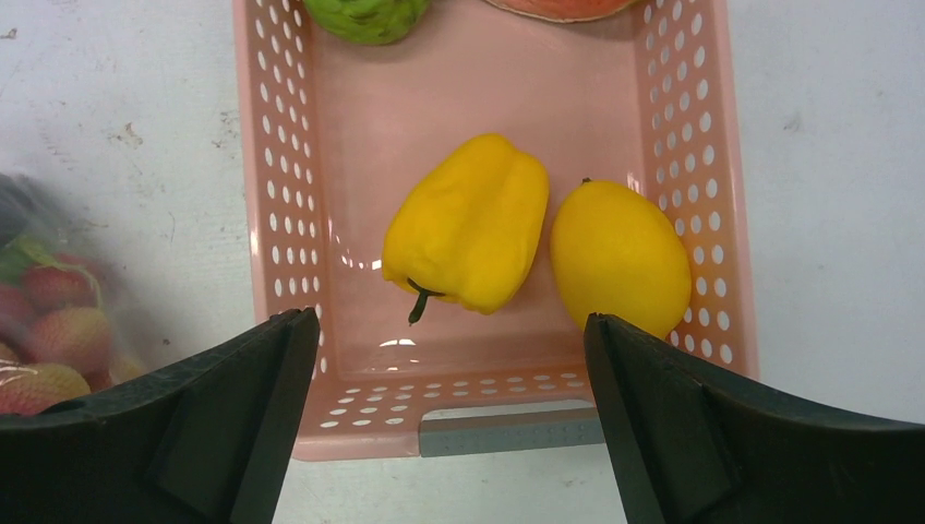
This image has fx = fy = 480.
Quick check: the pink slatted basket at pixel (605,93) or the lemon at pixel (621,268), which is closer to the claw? the lemon
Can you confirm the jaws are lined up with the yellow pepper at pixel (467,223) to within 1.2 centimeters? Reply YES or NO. NO
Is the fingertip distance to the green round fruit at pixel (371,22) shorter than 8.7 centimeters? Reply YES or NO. NO
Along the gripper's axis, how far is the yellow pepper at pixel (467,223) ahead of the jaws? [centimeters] 6.7 centimeters
